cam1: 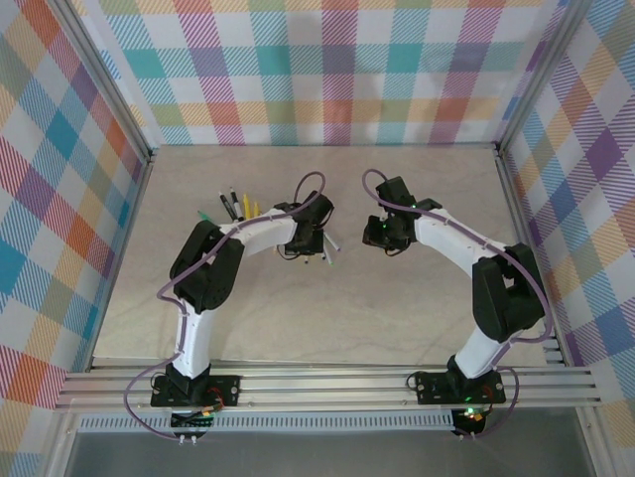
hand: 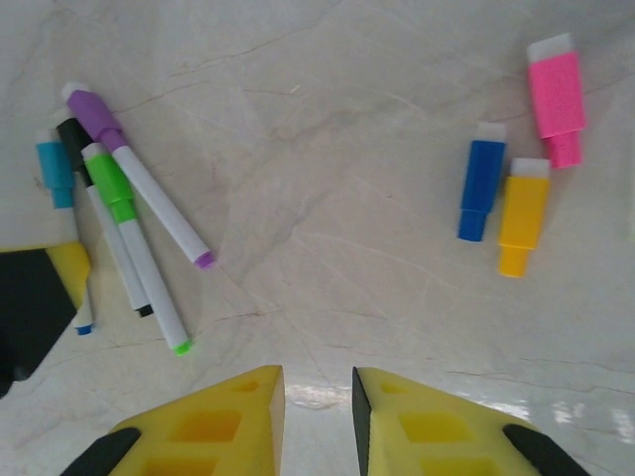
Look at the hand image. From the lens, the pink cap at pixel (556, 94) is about 12.3 cm away.
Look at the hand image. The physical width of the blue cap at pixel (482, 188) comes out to 1.2 cm.
